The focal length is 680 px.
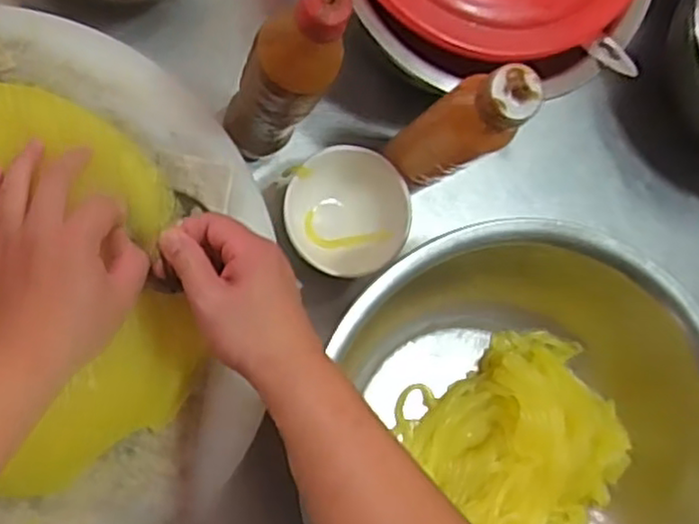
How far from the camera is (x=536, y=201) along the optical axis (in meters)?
0.725

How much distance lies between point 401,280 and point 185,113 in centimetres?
22.2

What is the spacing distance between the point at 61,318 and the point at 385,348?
1.075 feet

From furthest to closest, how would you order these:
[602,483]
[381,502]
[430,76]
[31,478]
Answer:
[602,483]
[430,76]
[31,478]
[381,502]

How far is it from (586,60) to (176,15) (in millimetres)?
358

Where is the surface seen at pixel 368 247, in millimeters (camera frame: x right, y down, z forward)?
(15, -11, 622)

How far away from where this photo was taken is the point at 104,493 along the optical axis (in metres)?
0.495

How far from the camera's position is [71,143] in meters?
0.493

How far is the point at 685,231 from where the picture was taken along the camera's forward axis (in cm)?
77.9

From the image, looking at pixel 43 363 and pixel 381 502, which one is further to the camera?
pixel 43 363

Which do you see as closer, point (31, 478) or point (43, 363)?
point (43, 363)

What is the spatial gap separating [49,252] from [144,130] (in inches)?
6.45

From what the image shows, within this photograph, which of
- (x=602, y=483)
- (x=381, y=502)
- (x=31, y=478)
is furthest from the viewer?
(x=602, y=483)

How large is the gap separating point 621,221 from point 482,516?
0.333 metres

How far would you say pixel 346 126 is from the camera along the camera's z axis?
0.683 meters

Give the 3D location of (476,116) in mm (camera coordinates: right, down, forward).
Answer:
(84, -98, 511)

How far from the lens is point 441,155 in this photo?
0.569 m

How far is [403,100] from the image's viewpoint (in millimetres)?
659

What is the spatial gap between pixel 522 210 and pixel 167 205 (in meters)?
0.355

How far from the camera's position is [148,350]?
1.660 feet

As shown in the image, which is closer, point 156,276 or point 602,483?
point 156,276

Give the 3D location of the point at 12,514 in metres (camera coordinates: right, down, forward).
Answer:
(-0.257, 0.192, 0.469)

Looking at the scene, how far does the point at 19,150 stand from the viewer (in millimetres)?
475
